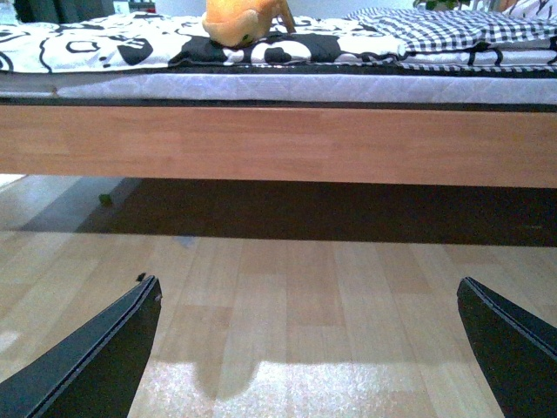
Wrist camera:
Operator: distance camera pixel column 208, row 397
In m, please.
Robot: Approximately 0.615 m.
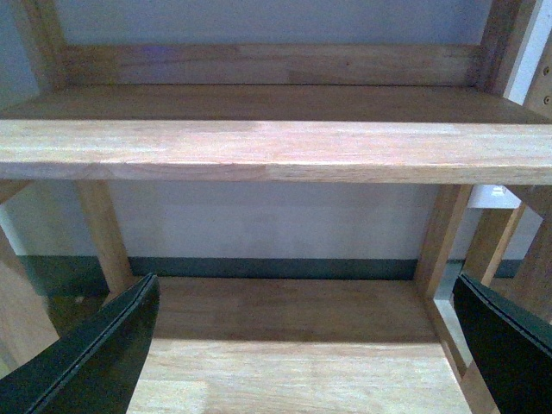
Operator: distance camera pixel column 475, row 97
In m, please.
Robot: Approximately 0.475 m.
